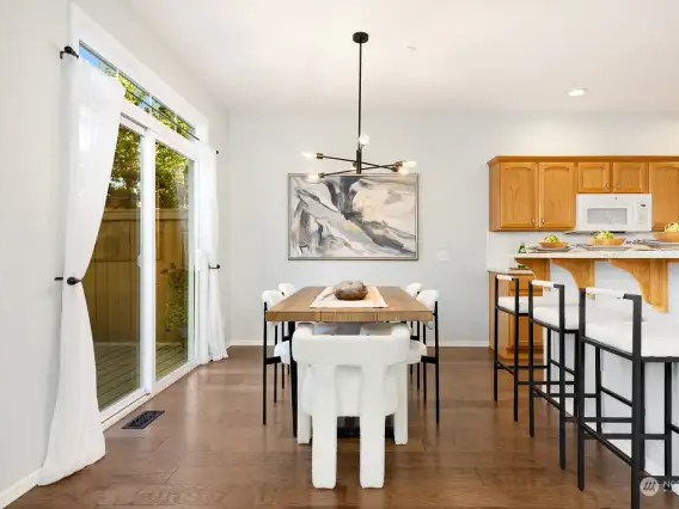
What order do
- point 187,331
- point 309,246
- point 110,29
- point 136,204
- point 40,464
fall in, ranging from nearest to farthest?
1. point 40,464
2. point 110,29
3. point 136,204
4. point 187,331
5. point 309,246

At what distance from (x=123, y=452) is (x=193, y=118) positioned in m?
3.04

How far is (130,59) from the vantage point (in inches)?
129

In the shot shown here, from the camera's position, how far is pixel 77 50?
2.62m

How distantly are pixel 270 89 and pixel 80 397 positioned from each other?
3461mm

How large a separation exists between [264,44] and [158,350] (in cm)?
262

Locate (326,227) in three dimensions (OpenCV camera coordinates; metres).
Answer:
(-0.14, -0.32, 5.58)

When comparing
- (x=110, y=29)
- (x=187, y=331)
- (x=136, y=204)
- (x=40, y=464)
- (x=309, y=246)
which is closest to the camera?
(x=40, y=464)

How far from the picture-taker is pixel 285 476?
2357mm

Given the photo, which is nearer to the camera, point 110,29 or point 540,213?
point 110,29

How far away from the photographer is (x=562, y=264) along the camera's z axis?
3.08 m

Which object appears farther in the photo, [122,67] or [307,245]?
[307,245]

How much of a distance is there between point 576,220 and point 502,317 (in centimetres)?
139

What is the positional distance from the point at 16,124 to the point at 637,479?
300 centimetres

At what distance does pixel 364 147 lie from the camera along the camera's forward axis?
5569 millimetres

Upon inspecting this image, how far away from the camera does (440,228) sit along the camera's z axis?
5557mm

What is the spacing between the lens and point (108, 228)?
3152 millimetres

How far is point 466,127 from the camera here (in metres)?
5.56

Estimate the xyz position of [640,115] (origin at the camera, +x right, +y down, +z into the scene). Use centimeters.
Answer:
(352, -163, 544)

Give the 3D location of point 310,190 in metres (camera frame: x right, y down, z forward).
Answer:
(-0.34, -0.75, 5.58)

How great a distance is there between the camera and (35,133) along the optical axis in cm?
229

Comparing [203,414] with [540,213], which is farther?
[540,213]

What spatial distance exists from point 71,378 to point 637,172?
18.3 feet
